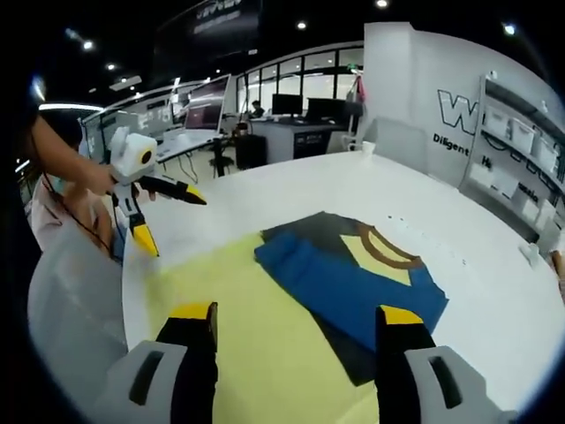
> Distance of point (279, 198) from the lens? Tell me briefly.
Estimated at 478 mm.
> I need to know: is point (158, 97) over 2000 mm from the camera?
Yep.
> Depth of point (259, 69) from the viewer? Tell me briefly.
4339 mm.
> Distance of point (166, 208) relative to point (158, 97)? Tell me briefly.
6193 mm or so.
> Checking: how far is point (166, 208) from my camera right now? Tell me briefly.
Close to 430 mm.
